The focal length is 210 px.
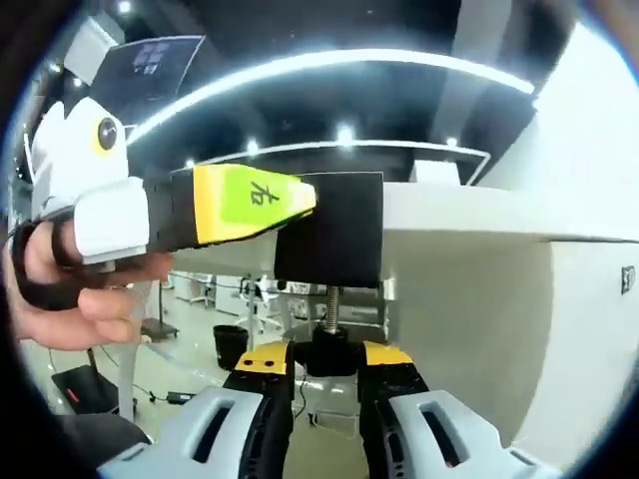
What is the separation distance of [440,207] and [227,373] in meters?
1.47

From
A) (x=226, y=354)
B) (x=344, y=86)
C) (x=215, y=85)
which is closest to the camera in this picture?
(x=226, y=354)

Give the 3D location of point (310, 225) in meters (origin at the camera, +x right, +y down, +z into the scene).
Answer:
(-0.009, -0.007, 0.094)

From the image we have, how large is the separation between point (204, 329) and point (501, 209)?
2.33m

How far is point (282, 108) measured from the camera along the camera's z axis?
2.52m

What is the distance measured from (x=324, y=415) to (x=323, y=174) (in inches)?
42.19

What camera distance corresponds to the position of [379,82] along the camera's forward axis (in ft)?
6.57

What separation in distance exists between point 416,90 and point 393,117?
1.970ft

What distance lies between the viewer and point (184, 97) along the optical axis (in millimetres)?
1729

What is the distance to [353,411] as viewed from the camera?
77.6cm

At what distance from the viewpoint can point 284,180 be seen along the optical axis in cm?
7.5

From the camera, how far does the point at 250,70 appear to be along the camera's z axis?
1.56m

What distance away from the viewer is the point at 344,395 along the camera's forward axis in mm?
929

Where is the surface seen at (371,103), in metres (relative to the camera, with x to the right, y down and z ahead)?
(0.578, -1.864, 2.371)

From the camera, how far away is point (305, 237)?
0.09m

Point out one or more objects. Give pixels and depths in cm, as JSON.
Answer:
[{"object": "bin", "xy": [232, 345], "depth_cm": 114.1}, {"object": "black clamp fixture", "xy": [335, 234], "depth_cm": 9.1}, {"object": "white desk", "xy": [469, 215], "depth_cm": 8.3}, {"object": "black knob", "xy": [327, 342], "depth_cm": 10.0}]

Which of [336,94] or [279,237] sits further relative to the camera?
[336,94]

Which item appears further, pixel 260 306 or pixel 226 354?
pixel 260 306
